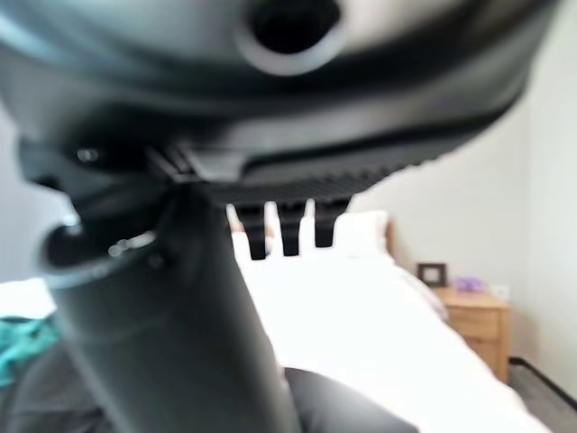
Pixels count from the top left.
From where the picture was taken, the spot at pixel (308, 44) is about 0.044 meters away.
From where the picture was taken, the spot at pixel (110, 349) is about 0.062 meters away.
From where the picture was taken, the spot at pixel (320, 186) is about 0.086 meters away.
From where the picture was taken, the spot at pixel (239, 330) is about 0.078 meters away.
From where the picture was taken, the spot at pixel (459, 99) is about 0.051 meters away.
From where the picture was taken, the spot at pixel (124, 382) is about 0.065 meters away.
